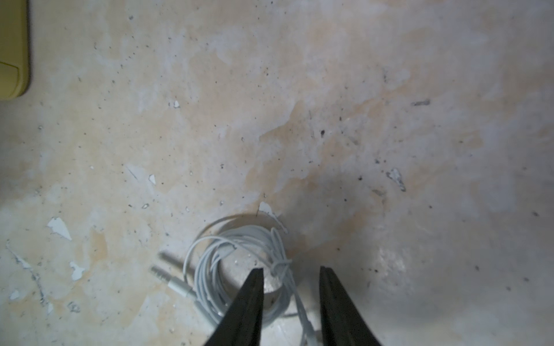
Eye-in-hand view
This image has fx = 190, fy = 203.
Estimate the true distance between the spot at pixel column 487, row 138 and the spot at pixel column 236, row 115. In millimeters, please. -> 118 mm
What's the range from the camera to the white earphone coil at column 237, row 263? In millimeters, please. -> 108 mm
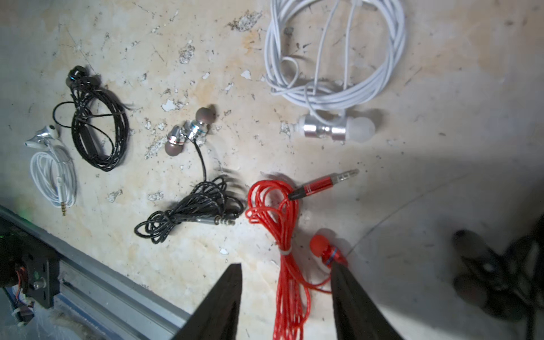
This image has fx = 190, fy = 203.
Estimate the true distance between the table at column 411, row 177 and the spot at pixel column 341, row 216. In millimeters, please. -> 41 mm
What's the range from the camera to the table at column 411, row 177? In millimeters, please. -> 99 mm
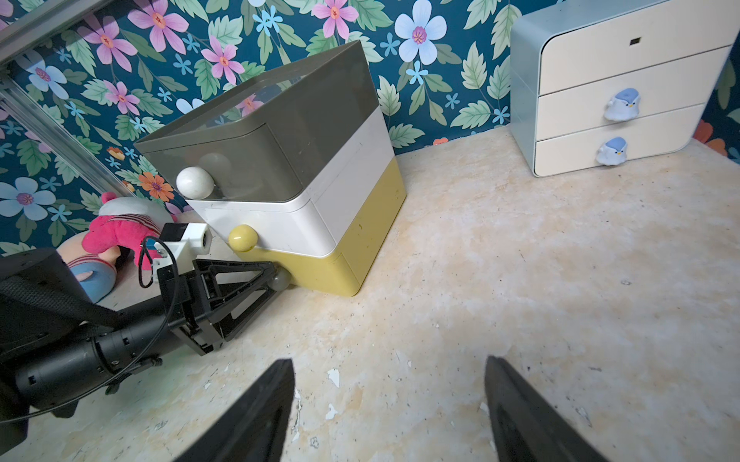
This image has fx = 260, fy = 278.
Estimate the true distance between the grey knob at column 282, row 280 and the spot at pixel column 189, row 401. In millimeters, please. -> 156 mm
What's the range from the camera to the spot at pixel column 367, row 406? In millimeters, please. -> 232 mm
